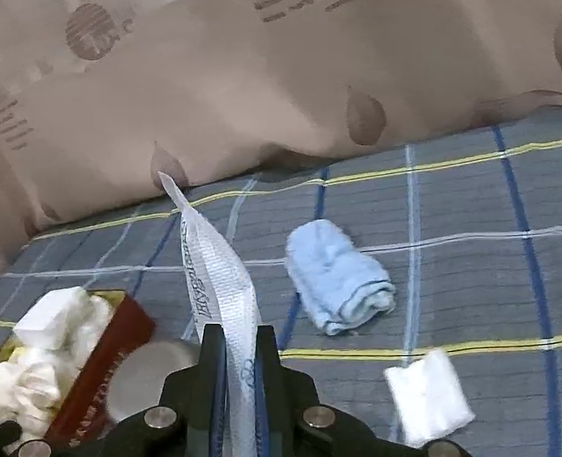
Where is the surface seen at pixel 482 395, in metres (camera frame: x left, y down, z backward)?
(-0.132, 0.105, -0.224)

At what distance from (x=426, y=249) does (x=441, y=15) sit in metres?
0.220

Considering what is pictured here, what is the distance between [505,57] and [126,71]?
452 millimetres

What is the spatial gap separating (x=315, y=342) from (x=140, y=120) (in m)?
0.378

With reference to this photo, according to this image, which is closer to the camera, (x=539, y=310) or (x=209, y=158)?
(x=539, y=310)

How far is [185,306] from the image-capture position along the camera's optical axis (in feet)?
1.335

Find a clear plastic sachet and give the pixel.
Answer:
(220, 293)

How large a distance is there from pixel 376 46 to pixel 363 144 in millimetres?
124

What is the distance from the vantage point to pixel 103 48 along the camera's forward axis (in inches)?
17.96

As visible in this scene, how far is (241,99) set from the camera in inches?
18.35

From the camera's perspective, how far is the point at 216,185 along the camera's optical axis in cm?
54.4

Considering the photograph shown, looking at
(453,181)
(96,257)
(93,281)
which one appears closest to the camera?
(453,181)

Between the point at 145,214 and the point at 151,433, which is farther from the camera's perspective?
the point at 145,214

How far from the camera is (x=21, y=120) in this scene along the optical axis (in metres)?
0.500

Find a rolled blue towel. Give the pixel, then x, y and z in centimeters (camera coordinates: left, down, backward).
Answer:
[339,275], at (-4.6, 3.7, -31.5)

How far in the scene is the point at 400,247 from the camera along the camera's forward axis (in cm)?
35.6

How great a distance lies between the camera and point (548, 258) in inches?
11.00

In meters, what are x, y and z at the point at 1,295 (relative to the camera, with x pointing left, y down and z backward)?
(0.498, 0.121, -0.602)

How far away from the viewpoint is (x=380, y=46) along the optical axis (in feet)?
1.230
